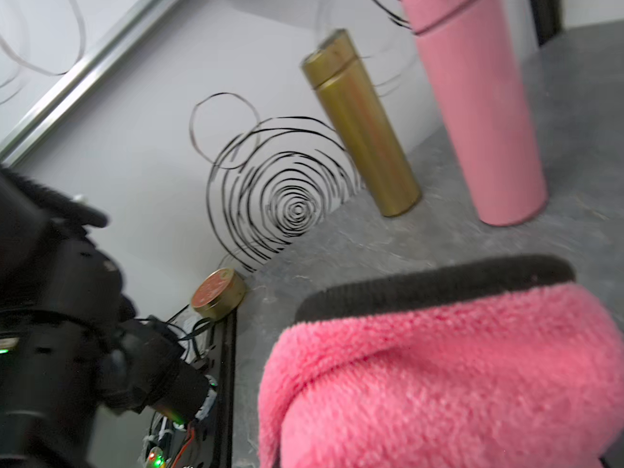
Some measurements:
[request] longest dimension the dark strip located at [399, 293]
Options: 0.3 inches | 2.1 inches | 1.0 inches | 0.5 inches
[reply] 2.1 inches
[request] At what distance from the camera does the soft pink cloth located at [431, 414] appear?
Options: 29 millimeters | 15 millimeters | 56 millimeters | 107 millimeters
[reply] 56 millimeters
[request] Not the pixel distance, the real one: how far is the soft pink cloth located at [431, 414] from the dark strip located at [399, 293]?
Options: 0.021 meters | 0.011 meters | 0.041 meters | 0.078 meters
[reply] 0.021 meters
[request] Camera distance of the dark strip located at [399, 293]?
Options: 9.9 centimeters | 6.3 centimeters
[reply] 6.3 centimeters
